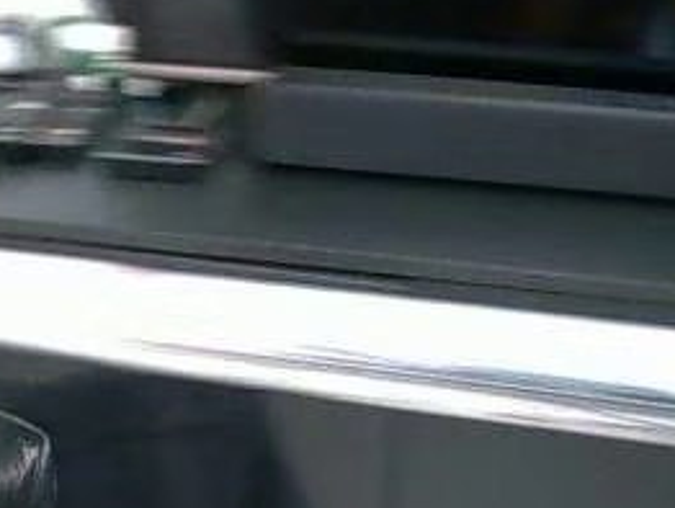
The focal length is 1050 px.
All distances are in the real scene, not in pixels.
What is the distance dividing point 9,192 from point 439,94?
0.37 m

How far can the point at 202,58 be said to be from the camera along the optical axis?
3.431ft

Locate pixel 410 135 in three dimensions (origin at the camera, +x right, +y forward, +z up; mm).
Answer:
(62, 918, 98)

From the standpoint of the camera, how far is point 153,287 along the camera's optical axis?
168mm

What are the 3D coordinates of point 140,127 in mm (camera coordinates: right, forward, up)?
(-187, 1017, 117)

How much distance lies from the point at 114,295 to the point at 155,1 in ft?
2.96

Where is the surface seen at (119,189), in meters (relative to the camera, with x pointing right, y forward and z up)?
(-0.187, 0.912, 0.053)

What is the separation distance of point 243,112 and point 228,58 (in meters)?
0.05

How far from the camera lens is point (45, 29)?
1.18m

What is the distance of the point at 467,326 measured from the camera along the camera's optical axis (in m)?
0.16

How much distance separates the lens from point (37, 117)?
1034mm

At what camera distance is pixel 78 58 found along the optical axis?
114.6 centimetres

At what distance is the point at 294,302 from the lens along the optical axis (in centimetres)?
16.6

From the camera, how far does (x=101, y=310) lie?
168 millimetres

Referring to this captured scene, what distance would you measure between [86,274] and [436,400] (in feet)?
0.20

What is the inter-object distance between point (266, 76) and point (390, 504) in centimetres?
41.1

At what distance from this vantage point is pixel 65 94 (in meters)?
1.10
